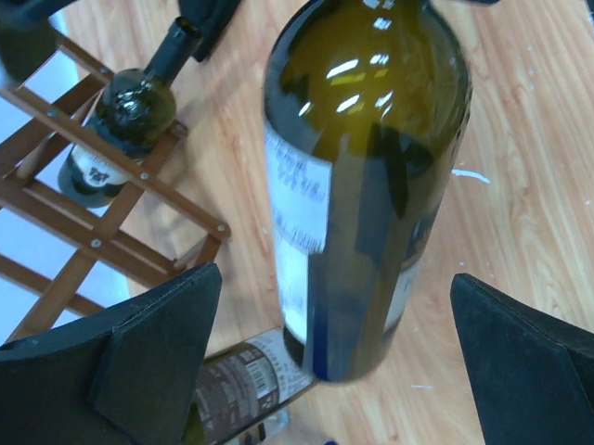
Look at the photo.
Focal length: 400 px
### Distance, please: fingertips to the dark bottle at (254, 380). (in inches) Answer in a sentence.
From the fingertips, the distance to the dark bottle at (254, 380) comes to 9.1 in.

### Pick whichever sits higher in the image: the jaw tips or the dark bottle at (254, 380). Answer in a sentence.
In the image, the jaw tips appear higher than the dark bottle at (254, 380).

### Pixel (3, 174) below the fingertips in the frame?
No.

